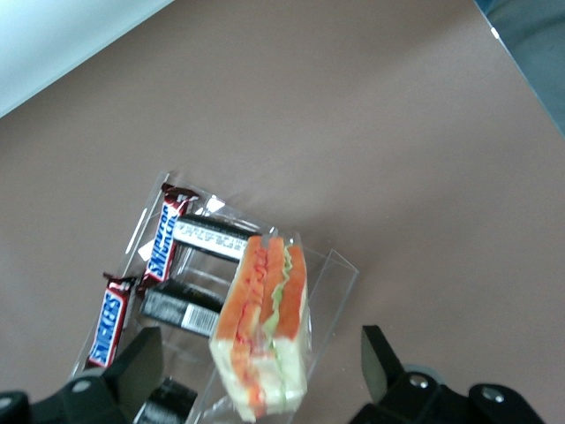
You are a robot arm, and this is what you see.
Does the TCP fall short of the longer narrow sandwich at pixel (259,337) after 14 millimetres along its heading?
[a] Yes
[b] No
a
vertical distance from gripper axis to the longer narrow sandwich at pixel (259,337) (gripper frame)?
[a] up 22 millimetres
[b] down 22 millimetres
b
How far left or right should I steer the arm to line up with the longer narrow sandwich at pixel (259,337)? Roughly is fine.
Left 5 millimetres.
